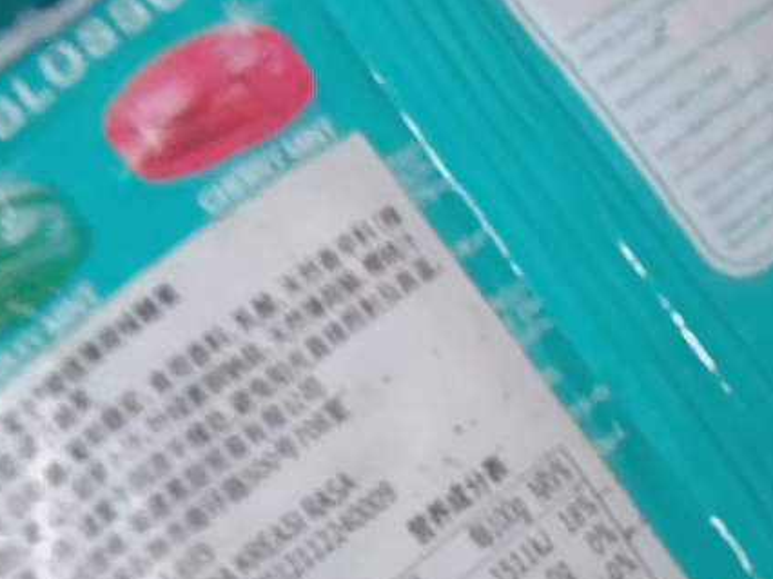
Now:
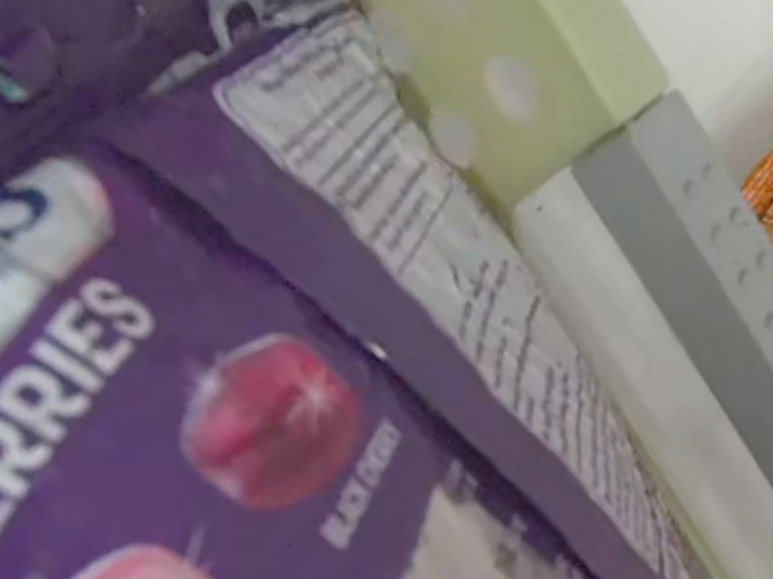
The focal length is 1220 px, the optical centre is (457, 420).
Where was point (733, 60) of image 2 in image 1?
out of view
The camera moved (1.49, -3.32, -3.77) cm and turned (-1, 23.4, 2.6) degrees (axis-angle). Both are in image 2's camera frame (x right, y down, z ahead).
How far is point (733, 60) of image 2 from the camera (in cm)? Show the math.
Match in image 1: out of view, so can't triangulate
Estimated depth: about 29.4 cm
